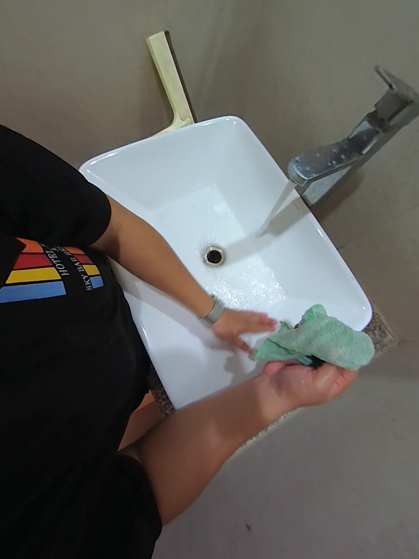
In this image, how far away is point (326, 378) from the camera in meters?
0.197

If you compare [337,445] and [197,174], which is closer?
[337,445]

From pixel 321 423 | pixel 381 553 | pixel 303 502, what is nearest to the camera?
pixel 381 553

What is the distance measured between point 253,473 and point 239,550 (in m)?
0.096

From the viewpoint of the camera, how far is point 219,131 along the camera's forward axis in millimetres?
448

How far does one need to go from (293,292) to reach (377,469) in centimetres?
29.7

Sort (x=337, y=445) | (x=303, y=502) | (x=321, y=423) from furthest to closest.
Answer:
1. (x=321, y=423)
2. (x=337, y=445)
3. (x=303, y=502)

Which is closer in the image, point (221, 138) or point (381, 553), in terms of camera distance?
point (381, 553)

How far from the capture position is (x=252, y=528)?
9.95 inches

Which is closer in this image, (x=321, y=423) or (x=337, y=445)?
(x=337, y=445)

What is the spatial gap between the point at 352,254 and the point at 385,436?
0.379m

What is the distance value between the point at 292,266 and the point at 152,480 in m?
0.448

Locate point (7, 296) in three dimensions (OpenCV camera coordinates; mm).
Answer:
(-142, 12, 126)

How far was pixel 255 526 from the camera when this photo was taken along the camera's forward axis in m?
0.254

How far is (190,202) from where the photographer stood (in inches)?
19.16

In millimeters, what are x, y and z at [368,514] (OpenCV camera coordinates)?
(184, 272, 208)

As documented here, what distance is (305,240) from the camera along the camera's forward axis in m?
0.417

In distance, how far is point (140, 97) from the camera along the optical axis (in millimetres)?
435

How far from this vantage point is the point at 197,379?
326 mm

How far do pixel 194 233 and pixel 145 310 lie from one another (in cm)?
24.0

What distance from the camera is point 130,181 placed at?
17.29 inches

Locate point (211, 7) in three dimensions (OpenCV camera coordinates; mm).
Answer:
(4, -564, 372)

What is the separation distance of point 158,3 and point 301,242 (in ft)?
1.773
